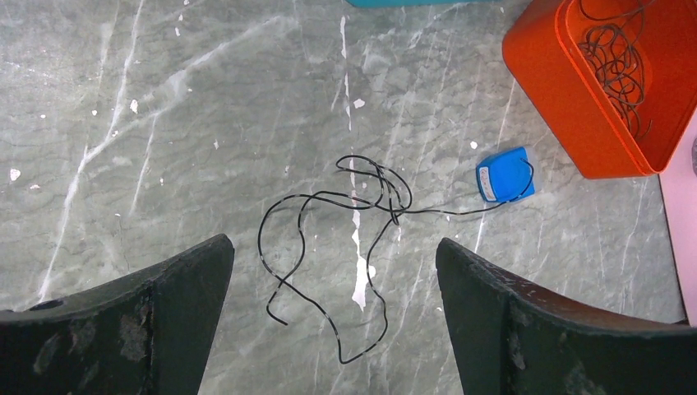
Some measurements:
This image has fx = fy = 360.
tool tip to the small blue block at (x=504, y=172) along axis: 12.3 centimeters
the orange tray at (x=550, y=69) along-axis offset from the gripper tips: 19.4 centimeters
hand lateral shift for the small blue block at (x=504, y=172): Right: 13.5 centimeters
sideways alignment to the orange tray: Right: 17.5 centimeters
